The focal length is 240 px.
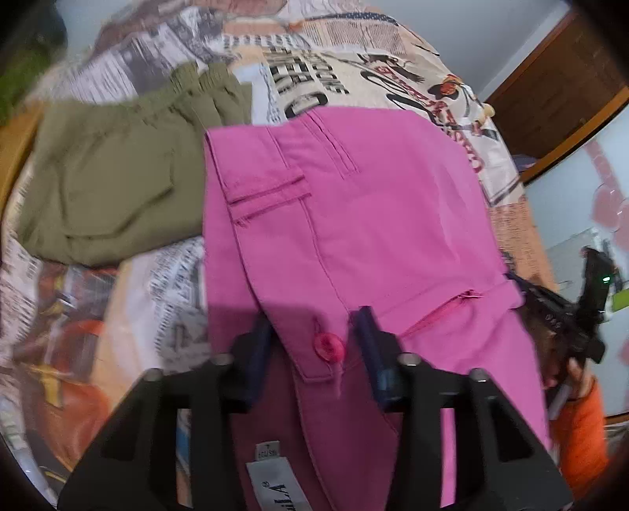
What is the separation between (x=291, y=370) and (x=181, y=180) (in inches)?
5.65

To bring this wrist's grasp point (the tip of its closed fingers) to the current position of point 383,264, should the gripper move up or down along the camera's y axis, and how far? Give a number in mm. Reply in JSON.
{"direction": "up", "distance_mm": 28}

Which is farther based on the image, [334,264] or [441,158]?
[441,158]

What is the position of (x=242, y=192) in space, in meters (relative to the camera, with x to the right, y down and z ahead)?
(-0.041, -0.035, 0.129)

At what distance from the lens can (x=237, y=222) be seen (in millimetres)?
126

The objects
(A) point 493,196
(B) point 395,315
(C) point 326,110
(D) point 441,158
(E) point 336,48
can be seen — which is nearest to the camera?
(B) point 395,315

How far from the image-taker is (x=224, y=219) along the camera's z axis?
0.415 ft

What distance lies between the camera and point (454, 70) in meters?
1.235

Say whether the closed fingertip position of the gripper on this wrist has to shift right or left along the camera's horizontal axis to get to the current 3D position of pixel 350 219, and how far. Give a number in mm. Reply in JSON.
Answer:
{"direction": "right", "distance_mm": 22}

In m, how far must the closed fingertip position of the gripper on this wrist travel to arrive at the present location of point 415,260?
0.075

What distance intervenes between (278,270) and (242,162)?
2.72 inches

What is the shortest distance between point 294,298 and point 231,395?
57 mm

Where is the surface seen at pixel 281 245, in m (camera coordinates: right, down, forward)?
(-0.018, -0.005, 0.128)

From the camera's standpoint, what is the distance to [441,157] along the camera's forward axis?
193 millimetres

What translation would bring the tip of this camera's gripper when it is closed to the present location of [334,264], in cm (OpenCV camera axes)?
(1.1, -2.9, 0.1)

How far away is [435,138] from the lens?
0.196 m

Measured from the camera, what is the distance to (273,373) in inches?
3.81

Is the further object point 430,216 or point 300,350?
point 430,216

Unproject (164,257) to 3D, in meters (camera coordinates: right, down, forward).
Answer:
(-0.104, 0.003, 0.144)

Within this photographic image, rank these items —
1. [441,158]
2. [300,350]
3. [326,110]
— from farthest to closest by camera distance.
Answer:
[441,158]
[326,110]
[300,350]

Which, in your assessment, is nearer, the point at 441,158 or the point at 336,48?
the point at 441,158

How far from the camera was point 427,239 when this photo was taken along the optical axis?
0.525 ft

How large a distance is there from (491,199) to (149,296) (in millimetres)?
395

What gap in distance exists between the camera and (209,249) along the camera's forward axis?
0.120 m

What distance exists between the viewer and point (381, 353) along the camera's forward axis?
0.269ft

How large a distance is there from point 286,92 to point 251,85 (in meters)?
0.048
